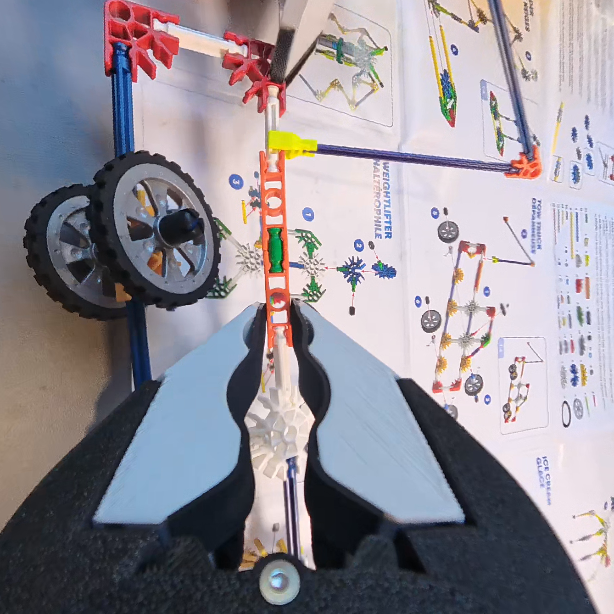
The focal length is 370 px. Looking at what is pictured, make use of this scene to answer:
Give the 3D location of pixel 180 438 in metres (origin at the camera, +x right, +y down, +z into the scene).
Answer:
(-0.027, 0.028, 0.074)

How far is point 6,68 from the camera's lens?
12.9 centimetres

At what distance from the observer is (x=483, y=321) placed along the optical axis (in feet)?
0.811

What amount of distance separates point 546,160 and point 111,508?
0.346 m

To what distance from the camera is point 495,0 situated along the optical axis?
18.2cm

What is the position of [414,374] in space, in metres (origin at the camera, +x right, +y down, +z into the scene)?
(0.059, 0.041, 0.212)

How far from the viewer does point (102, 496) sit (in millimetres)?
61

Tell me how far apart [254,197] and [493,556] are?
0.512 feet

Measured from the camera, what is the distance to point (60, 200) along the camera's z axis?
0.113 metres

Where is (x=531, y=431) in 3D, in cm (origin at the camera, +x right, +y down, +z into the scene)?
(15.5, 9.0, 26.3)

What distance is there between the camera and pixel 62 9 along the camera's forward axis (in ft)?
0.464

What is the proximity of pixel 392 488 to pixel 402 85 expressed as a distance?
230 millimetres

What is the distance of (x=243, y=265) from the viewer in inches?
6.57

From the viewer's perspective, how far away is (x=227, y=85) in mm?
172

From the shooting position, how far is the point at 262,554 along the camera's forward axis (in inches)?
6.05

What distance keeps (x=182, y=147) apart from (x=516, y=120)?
0.782 feet
